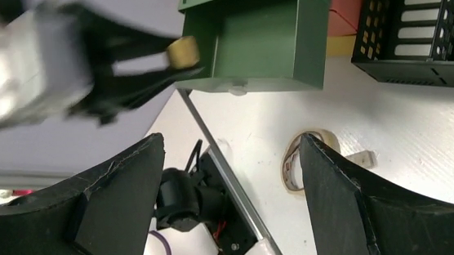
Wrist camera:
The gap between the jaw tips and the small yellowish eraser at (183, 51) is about 0.150 m.
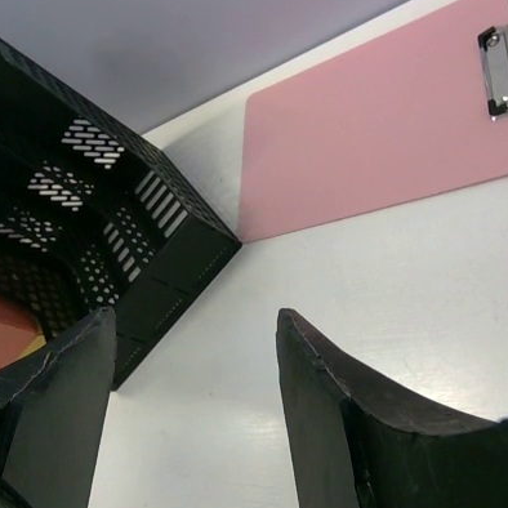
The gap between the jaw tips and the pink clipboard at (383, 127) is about 0.440 m.
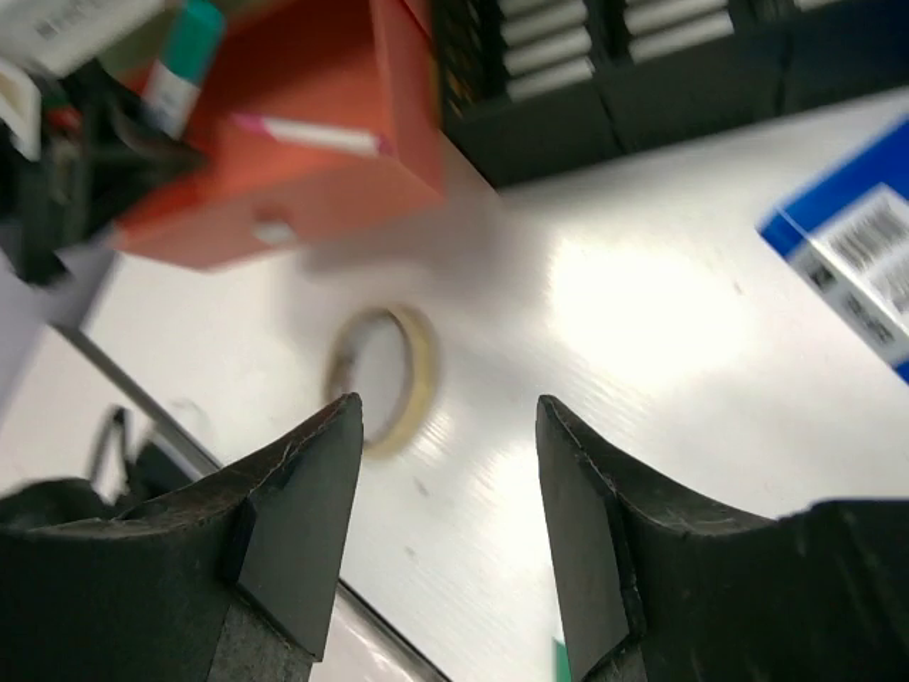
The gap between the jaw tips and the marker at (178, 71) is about 0.175 m.
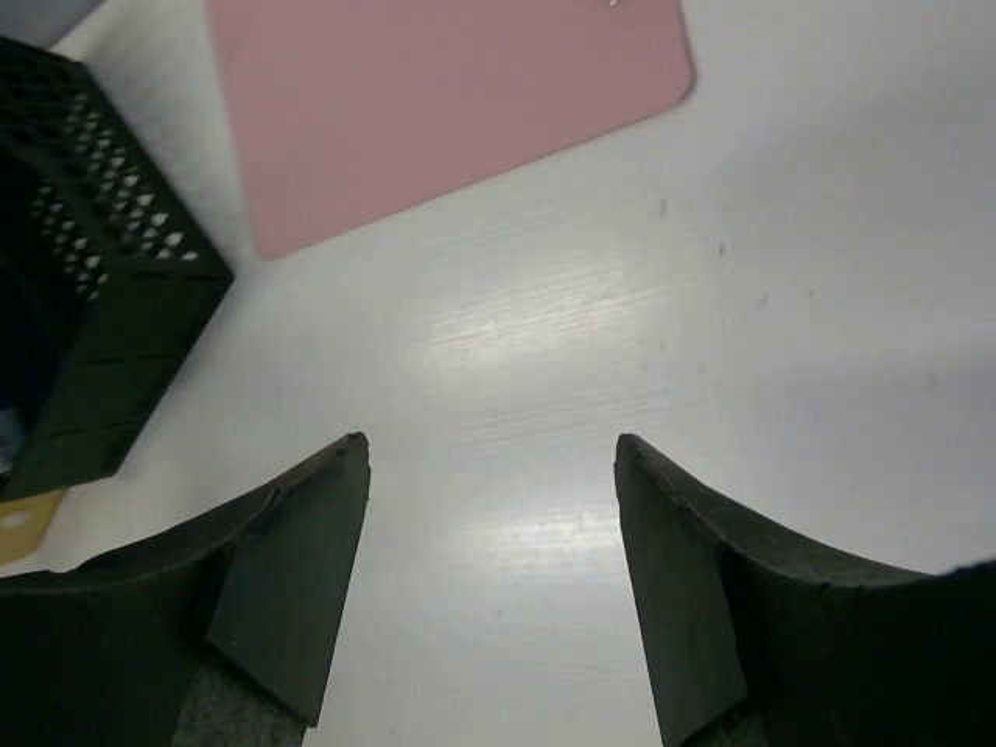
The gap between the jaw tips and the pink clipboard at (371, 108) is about 0.298 m.
